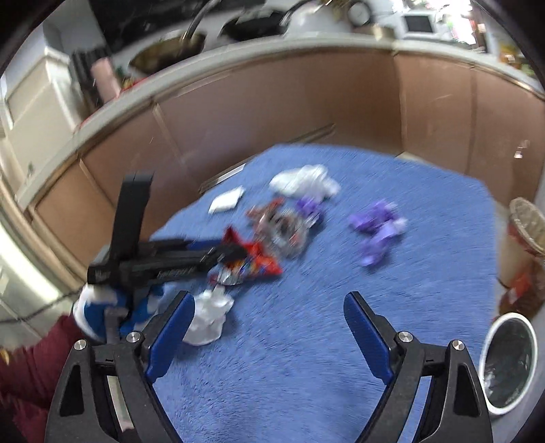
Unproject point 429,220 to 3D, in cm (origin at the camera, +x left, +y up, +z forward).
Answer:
(-23.7, 2.5, 24.3)

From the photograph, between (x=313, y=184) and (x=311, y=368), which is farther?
(x=313, y=184)

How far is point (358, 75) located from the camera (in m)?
0.630

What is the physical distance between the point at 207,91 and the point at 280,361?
0.630 meters

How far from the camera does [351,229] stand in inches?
11.12

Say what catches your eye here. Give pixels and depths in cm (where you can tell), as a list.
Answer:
- wrapper [252, 260]: 26.2 cm
- wicker basket [527, 224]
- dark liner [509, 361]

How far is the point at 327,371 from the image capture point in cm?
16.6

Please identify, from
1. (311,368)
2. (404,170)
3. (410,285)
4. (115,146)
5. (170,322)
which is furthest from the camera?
(115,146)

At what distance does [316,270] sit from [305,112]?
2.044ft

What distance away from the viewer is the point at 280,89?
1.815 feet

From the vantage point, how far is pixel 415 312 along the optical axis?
0.173 metres

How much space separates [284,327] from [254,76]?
649 millimetres

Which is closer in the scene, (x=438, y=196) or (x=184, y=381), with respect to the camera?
(x=184, y=381)

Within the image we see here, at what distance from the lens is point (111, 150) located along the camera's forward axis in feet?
1.364

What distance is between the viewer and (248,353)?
0.202m

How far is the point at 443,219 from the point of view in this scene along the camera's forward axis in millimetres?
234

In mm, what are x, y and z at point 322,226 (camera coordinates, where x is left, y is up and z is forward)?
(-79, 16, 303)

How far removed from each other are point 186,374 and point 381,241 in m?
0.278
